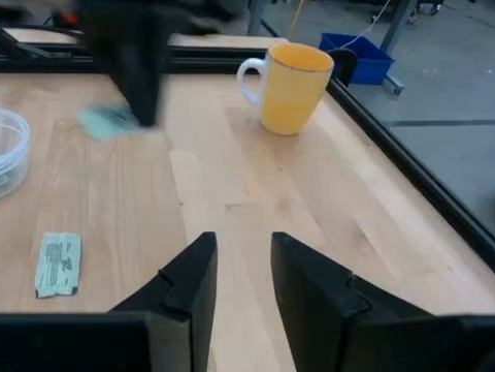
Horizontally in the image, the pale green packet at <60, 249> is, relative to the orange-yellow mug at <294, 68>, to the left.
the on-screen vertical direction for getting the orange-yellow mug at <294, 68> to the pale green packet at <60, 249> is down
